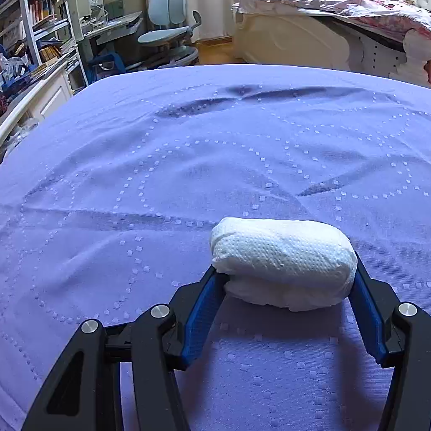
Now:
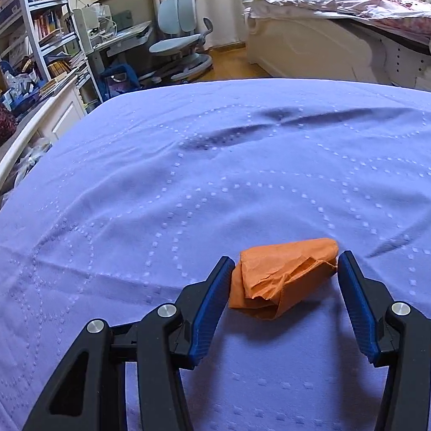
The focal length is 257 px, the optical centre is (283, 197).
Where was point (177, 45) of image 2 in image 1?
[165, 36]
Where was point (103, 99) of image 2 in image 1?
[90, 83]
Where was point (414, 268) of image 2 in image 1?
[340, 207]
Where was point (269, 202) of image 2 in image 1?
[222, 154]
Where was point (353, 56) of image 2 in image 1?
[332, 52]
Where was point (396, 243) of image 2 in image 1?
[325, 187]
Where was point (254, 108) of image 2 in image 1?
[222, 86]
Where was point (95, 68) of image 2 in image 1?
[84, 55]
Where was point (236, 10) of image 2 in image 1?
[226, 5]
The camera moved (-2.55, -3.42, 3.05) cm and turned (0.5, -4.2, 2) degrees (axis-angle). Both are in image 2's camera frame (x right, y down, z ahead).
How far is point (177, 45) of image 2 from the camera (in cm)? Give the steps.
Same point in image 1: (165, 36)
Lens distortion: too large to triangulate
Depth ≈ 163.0 cm
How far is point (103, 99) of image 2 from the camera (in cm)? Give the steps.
Same point in image 1: (90, 83)
Lens distortion: too large to triangulate
Depth ≈ 138.8 cm
